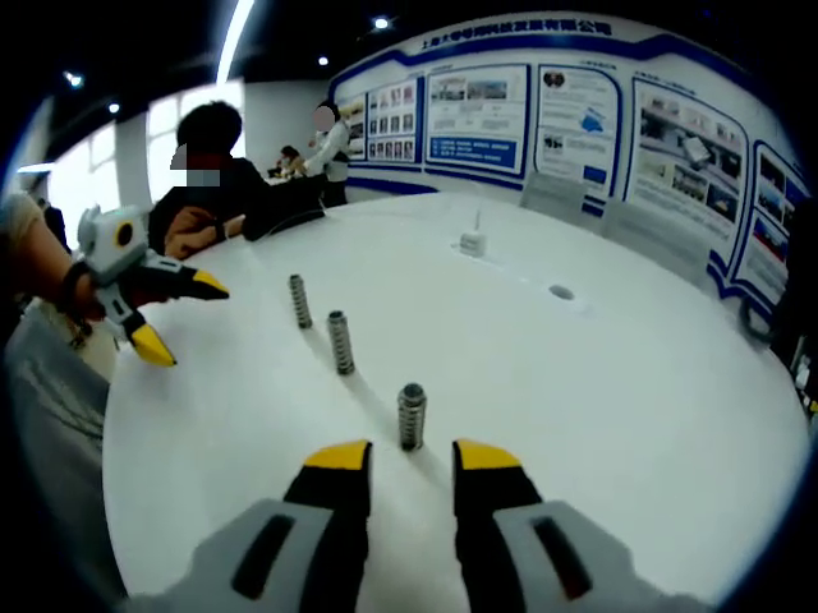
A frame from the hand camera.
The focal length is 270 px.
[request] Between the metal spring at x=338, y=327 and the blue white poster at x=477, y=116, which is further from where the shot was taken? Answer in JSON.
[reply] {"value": "blue white poster"}
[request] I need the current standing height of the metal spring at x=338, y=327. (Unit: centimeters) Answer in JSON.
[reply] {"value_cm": 5.6}
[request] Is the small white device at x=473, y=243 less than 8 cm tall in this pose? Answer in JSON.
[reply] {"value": true}
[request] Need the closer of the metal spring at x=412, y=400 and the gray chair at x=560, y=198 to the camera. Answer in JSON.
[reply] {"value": "metal spring"}
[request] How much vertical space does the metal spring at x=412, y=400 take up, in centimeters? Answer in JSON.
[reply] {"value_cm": 5.9}
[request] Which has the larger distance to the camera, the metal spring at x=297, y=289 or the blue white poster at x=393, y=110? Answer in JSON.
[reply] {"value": "blue white poster"}
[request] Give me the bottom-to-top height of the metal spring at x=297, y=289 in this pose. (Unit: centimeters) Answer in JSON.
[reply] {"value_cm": 5.6}
